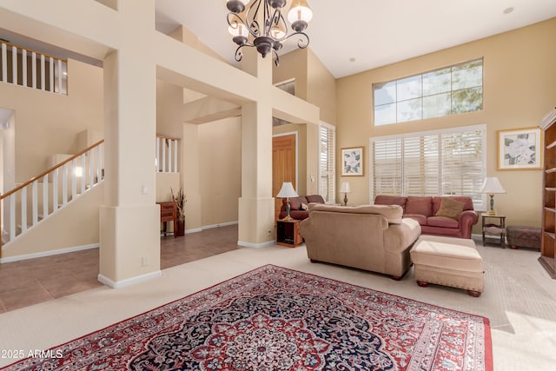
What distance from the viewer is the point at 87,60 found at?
778cm

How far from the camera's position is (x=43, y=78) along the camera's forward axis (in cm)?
584

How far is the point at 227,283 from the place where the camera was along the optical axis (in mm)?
3172

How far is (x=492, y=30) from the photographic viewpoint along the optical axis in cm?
560

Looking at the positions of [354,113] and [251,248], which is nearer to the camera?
[251,248]

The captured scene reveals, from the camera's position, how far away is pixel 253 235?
16.7 ft

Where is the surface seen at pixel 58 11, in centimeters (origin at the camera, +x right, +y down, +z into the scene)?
(-218, -173, 265)

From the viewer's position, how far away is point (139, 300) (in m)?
2.73

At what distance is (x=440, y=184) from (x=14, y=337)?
7.36 m

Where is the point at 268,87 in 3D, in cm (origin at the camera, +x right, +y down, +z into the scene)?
(-20, -196, 531)

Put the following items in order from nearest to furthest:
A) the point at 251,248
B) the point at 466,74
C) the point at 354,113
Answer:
the point at 251,248
the point at 466,74
the point at 354,113

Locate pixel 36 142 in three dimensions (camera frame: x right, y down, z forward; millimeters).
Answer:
(-5287, -953, 5836)

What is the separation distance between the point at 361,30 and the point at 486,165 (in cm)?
400

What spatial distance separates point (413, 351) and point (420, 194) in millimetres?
5436

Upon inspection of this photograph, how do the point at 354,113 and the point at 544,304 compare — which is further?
the point at 354,113

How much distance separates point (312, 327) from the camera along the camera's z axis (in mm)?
2176

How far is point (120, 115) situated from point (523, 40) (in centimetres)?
753

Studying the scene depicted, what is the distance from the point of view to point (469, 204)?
5633mm

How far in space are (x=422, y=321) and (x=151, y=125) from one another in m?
3.62

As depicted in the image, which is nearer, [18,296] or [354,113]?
[18,296]

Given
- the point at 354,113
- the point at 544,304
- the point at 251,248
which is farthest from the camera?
the point at 354,113

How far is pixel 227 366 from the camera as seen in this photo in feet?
5.64

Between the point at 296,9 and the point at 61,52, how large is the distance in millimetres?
7932
